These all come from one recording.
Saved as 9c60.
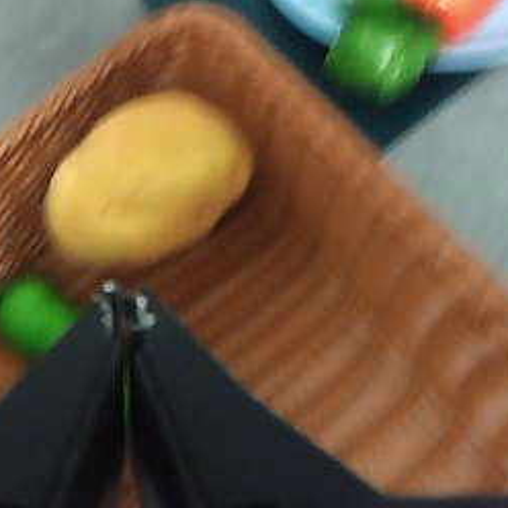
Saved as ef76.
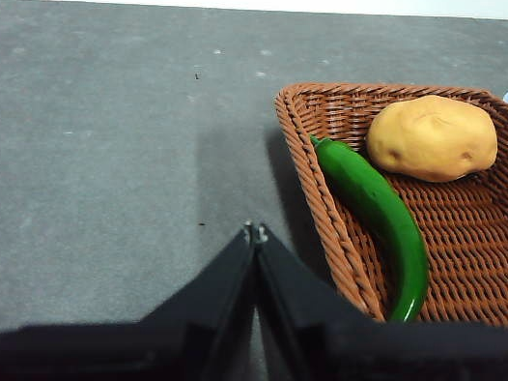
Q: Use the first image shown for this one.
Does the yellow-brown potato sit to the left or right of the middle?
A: left
